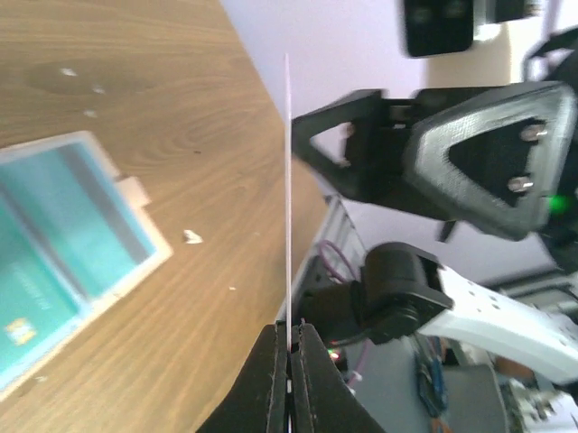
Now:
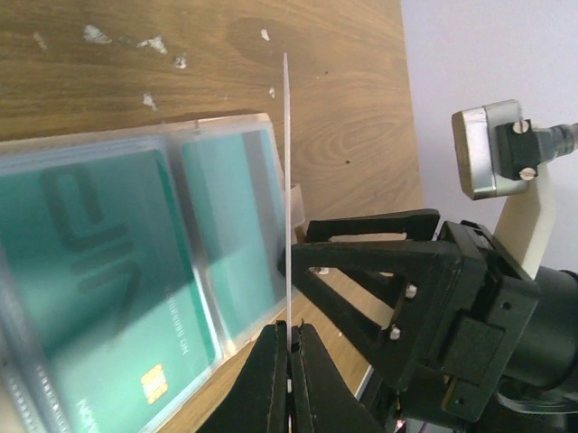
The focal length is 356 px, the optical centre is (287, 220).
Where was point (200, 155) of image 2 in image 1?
[18, 170]
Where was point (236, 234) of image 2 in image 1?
[73, 220]
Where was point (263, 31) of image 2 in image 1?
[64, 69]
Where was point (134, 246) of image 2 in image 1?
out of view
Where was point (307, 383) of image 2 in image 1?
on the gripper
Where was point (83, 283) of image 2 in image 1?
out of view
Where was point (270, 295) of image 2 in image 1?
[128, 260]
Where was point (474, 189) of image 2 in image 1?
moved
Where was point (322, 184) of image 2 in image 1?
[172, 174]
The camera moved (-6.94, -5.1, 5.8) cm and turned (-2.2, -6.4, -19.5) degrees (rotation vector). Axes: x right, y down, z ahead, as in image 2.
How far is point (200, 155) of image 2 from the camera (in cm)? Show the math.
Same point in image 1: (18, 170)
Lens distortion: small
Without the rotation = (18, 170) rotated by (2.2, 6.4, 19.5) degrees = (104, 85)
Shift in x = 104 - 200 = -96 px
Pixels from centre = 104 - 287 = -183 px
Depth = (focal length * move right - pixels from centre * move ahead) / shift = (356 * (-6.94) - (-183) * 5.8) / (-96) = (-2470.64 - (-1061.4)) / (-96) = -1409.24 / (-96) = 14.7 cm
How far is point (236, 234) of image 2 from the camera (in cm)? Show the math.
Same point in image 1: (73, 220)
Lens distortion: small
Without the rotation = (73, 220) rotated by (2.2, 6.4, 19.5) degrees = (136, 146)
Shift in x = 136 - 236 = -100 px
Pixels from centre = 136 - 287 = -151 px
Depth = (focal length * move right - pixels from centre * move ahead) / shift = (356 * (-6.94) - (-151) * 5.8) / (-100) = (-2470.64 - (-875.8)) / (-100) = -1594.84 / (-100) = 15.9 cm
